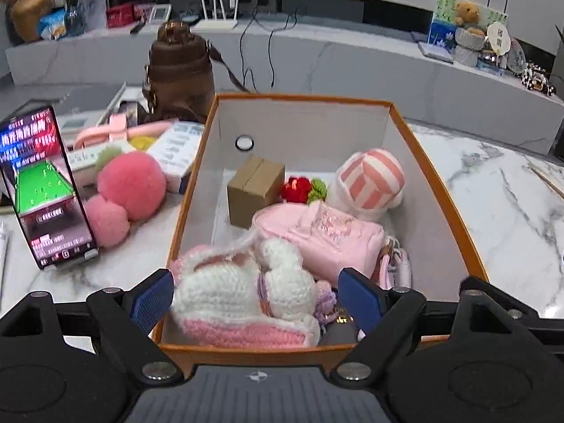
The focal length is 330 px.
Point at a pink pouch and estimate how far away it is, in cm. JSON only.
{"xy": [318, 236], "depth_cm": 27.4}
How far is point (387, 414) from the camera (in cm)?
4.6
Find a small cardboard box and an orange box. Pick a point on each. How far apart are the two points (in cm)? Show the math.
Small cardboard box: at (256, 192), depth: about 32.8 cm
Orange box: at (440, 183), depth: about 25.6 cm
Offset in the image plane: about 15.9 cm
Depth offset = 32.8 - 25.6 = 7.2 cm
Total distance = sqrt(offset in the image plane^2 + depth offset^2) = sqrt(15.9^2 + 7.2^2) = 17.5 cm
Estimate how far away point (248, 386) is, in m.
0.06
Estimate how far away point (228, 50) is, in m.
1.41
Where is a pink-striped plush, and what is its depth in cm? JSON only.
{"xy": [371, 183], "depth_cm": 28.7}
